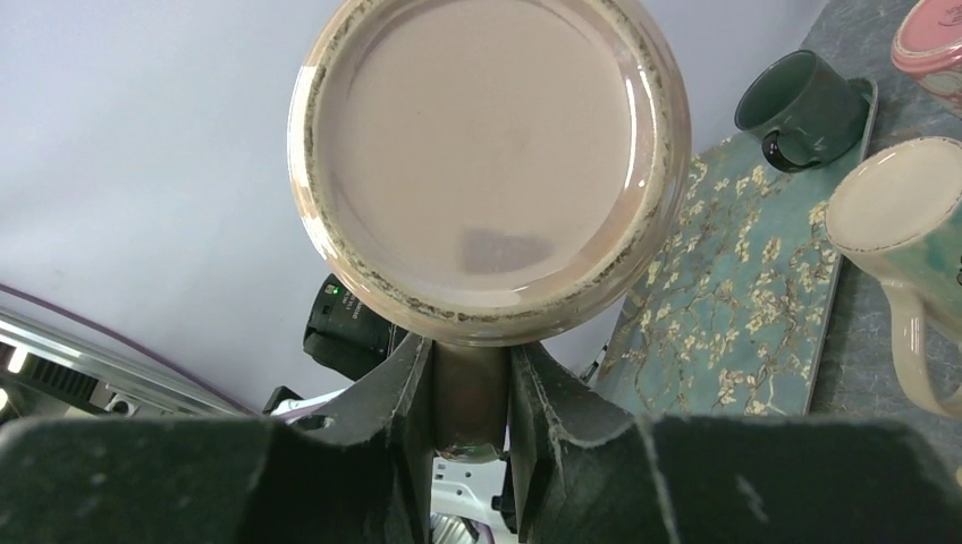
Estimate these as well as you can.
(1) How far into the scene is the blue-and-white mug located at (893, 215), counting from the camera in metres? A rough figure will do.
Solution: 0.26
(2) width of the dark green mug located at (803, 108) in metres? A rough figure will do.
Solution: 0.12
